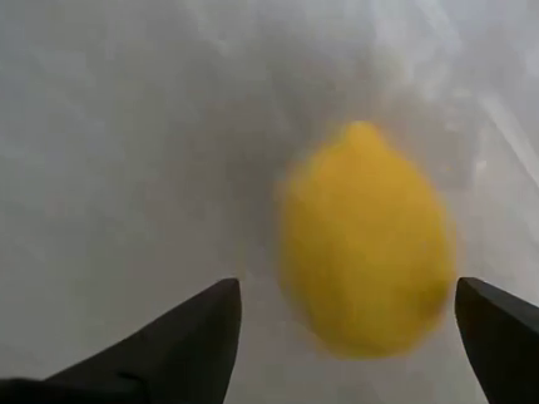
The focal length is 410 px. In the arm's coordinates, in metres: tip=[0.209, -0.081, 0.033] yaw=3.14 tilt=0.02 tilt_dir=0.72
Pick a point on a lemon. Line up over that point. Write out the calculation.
Lemon: at (365, 241)
Where the gripper would land: (348, 276)
Offset right in the image ≈ 0.005 m
Offset up in the image ≈ 0.011 m
Image right, in the arm's axes = (cos(yaw), sin(yaw)) = (cos(3.14), sin(3.14)) = (-1.000, 0.002)
Image up, in the arm's axes = (-sin(yaw), cos(yaw)) = (-0.002, -1.000)
Move = offset right * image right + offset up * image up = 0.005 * (-1.000, 0.002) + 0.011 * (-0.002, -1.000) = (-0.005, -0.011) m
Goal = tip + move = (0.209, -0.081) + (-0.005, -0.011) = (0.204, -0.092) m
Distance to move = sqrt((-0.005)^2 + (-0.011)^2) = 0.012 m
Lined up before the move (within 0.02 m)? 0.012 < 0.02, so yes
